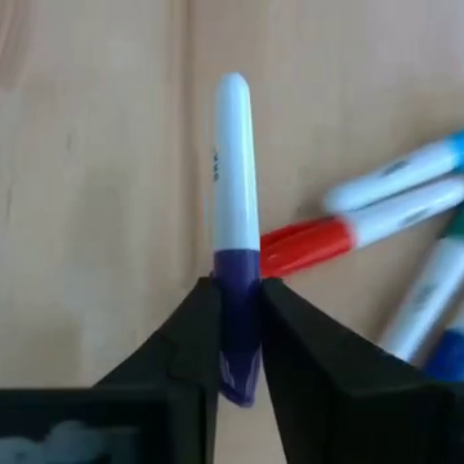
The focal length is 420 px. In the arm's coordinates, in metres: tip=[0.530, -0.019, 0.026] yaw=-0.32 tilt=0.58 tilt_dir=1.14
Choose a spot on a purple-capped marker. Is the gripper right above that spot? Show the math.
Purple-capped marker: pixel (235, 193)
Spot straight below the gripper: (247, 302)
Offset right in the image ≈ -0.003 m
Offset up in the image ≈ 0.028 m
Image right, in the arm's axes = (cos(yaw), sin(yaw)) = (cos(-0.32), sin(-0.32)) = (0.949, -0.315)
Image up, in the arm's axes = (-sin(yaw), cos(yaw)) = (0.315, 0.949)
Move = offset right * image right + offset up * image up = -0.003 * (0.949, -0.315) + 0.028 * (0.315, 0.949) = (0.006, 0.028) m
New position = tip + move = (0.530, -0.019) + (0.006, 0.028) = (0.536, 0.009) m
Distance to move = sqrt(0.006^2 + 0.028^2) = 0.029 m
Lined up (within 0.02 m)? 0.029 >= 0.02, so no
